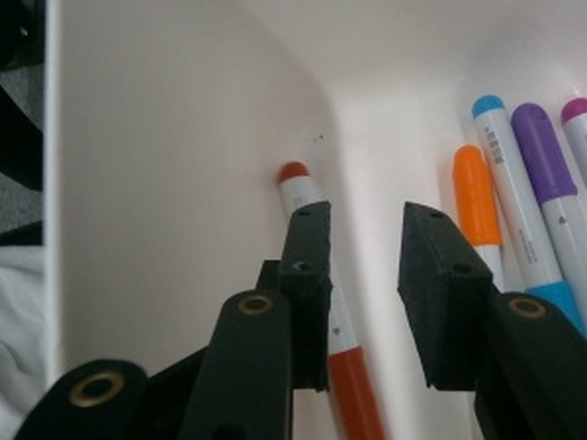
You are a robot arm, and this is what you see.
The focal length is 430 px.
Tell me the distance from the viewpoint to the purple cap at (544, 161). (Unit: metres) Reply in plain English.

In camera coordinates, the purple cap at (544, 161) has a depth of 0.185 metres.

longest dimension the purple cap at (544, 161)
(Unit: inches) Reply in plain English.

In real life, the purple cap at (544, 161) is about 1.7 inches long.

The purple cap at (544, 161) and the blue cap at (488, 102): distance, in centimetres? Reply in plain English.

Measured point to point, the purple cap at (544, 161) and the blue cap at (488, 102) are 3.7 centimetres apart.

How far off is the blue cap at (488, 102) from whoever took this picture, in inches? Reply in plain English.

Looking through the camera, the blue cap at (488, 102) is about 7.8 inches away.

